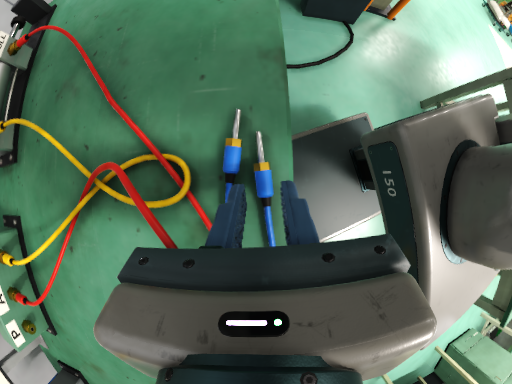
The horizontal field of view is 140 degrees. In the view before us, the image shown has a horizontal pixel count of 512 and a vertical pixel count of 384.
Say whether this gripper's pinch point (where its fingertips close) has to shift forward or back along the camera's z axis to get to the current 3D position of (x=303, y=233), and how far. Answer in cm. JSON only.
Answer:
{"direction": "back", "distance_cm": 6.4}

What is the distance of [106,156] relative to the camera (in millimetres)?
190

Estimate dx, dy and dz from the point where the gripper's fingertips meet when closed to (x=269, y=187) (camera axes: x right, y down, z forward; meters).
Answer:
(0.006, -0.005, 0.022)

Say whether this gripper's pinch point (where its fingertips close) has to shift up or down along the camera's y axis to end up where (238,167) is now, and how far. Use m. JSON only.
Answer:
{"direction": "up", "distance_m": 0.023}

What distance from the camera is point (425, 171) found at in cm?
16.1

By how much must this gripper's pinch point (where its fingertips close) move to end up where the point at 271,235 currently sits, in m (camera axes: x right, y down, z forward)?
(0.009, 0.040, 0.030)

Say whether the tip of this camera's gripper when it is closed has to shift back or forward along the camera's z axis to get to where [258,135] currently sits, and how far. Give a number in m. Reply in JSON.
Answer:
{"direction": "forward", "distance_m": 0.021}

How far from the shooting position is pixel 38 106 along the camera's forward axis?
177 millimetres

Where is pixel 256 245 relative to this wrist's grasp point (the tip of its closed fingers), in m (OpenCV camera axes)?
(-0.005, 0.052, 0.040)

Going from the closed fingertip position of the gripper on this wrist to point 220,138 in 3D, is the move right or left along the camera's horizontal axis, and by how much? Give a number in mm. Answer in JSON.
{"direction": "left", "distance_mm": 40}

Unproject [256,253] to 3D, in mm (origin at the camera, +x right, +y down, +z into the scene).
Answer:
(0, 22, 74)

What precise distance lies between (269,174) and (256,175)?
0.038ft

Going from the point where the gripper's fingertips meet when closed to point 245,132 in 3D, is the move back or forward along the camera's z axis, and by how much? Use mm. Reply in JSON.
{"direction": "forward", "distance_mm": 31}

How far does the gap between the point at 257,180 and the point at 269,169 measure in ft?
0.048

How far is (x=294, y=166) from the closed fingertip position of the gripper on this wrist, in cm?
60.8

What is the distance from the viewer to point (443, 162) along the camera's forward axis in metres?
0.162

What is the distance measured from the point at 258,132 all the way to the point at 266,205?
67 mm

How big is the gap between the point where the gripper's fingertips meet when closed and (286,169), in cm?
4.8

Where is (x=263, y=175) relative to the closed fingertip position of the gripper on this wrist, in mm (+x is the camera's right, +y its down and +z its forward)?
(1, -16, 20)

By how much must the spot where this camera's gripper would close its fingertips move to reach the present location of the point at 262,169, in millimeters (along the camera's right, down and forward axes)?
(0, -21, 20)
